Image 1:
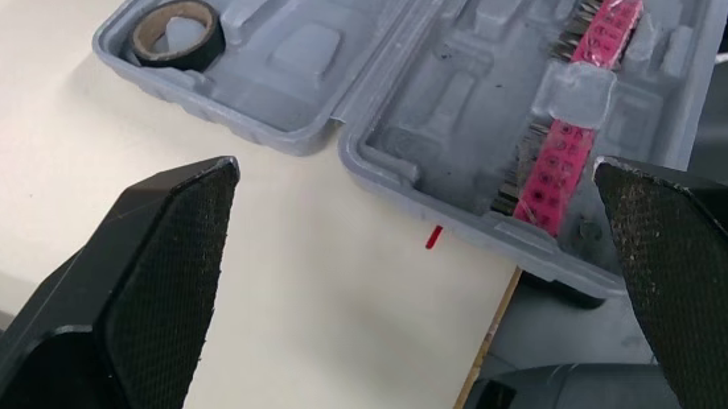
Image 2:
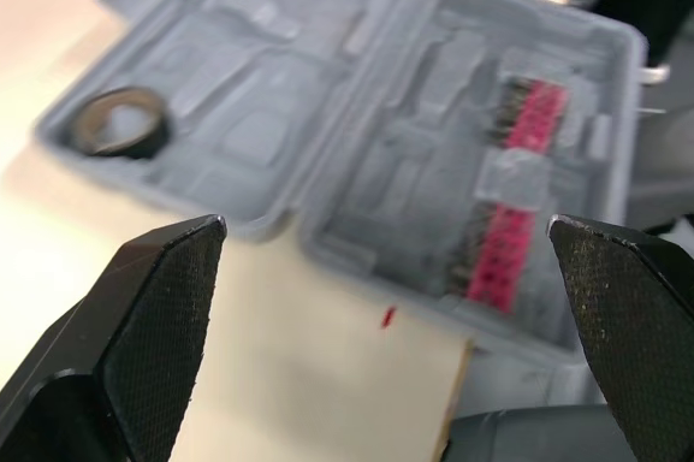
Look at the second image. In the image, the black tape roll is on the left.
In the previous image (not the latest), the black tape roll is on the left.
